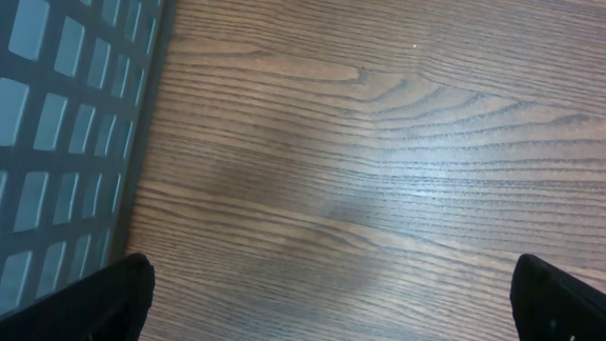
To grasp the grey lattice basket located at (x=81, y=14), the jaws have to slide left.
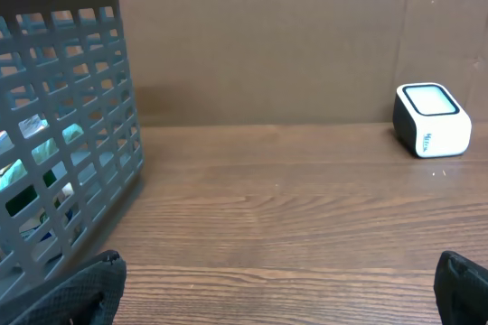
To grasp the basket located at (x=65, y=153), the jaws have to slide left.
